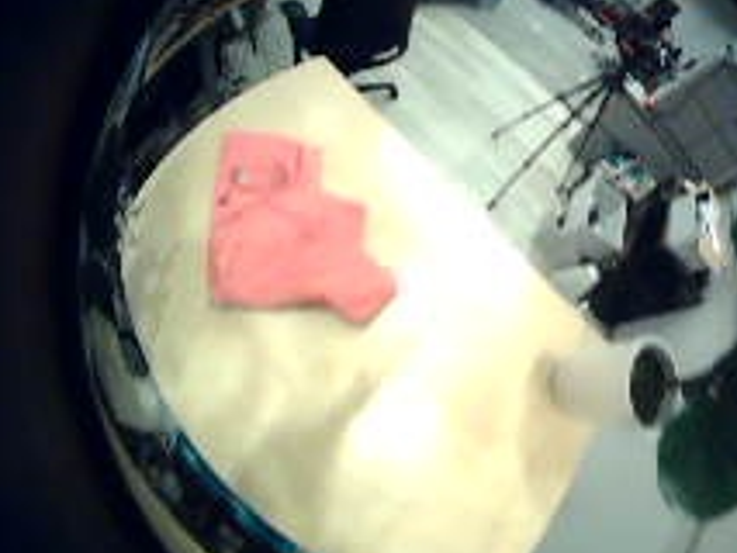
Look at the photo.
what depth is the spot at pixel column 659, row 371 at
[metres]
0.249 m

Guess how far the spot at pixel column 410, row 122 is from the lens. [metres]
1.550 m

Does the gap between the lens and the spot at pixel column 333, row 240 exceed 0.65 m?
no

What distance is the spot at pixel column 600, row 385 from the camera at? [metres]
0.287 m

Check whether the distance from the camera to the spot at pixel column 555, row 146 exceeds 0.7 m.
yes

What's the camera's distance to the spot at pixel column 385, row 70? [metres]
1.695 m

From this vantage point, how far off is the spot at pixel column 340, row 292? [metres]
0.479 m

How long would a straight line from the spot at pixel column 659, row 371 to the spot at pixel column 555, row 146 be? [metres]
1.975 m

